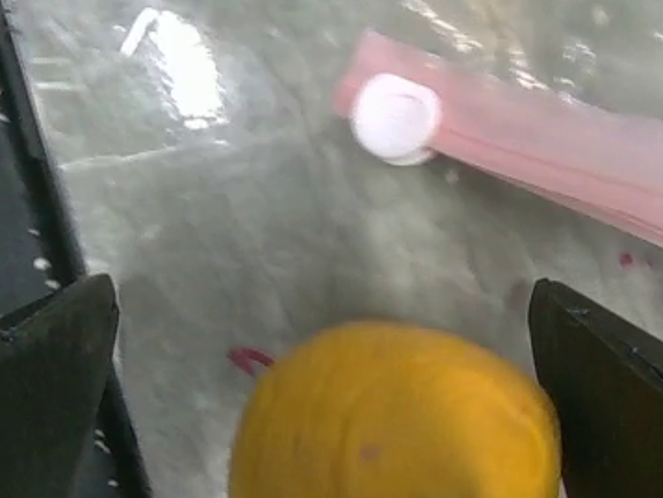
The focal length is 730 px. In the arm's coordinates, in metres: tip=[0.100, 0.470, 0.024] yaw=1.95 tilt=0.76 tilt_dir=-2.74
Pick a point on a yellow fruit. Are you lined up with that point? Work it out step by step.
Yellow fruit: pixel (398, 461)
Spot straight below the gripper: (319, 296)
Offset right in the picture: about 0.014 m
Offset up in the picture: about -0.012 m
Picture right, in the arm's axes = (cos(yaw), sin(yaw)) = (cos(1.95), sin(1.95)) = (-0.370, 0.929)
Picture up, in the arm's axes = (-sin(yaw), cos(yaw)) = (-0.929, -0.370)
Move = offset right * picture right + offset up * picture up = 0.014 * (-0.370, 0.929) + (-0.012) * (-0.929, -0.370) = (0.006, 0.017) m
New position = tip + move = (0.100, 0.470) + (0.006, 0.017) = (0.106, 0.487) m
Distance to move = sqrt(0.006^2 + 0.017^2) = 0.018 m
Lined up (within 0.02 m)? 0.018 < 0.02, so yes
